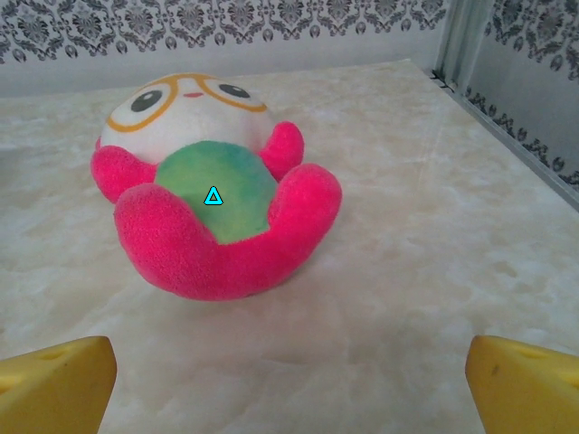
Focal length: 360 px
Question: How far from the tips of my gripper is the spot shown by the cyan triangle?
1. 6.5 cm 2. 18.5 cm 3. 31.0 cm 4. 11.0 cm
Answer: 4. 11.0 cm

